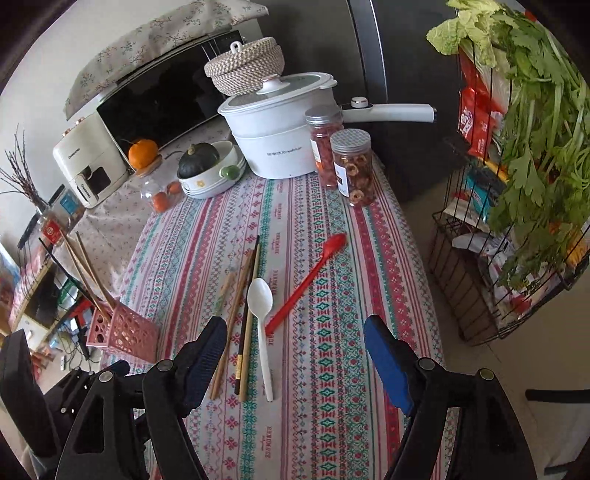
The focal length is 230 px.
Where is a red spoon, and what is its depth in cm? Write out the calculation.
Location: (335, 242)
Opposite edges: (264, 328), (343, 233)
Size in pixels = √((343 - 264)² + (328 - 233)²) = 124 px
Physical size ≈ 17.4 cm
Distance from the camera = focal length × physical size / size in pixels = 230 × 17.4 / 124 = 32.3 cm
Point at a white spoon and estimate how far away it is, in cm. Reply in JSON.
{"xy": [259, 292], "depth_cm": 29.7}
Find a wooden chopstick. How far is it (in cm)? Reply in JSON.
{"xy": [244, 270], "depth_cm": 33.5}
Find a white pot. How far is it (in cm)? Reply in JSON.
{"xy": [267, 124], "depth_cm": 32.4}
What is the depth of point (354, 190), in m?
0.330
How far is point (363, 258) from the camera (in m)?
0.300
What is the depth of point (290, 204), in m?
0.398
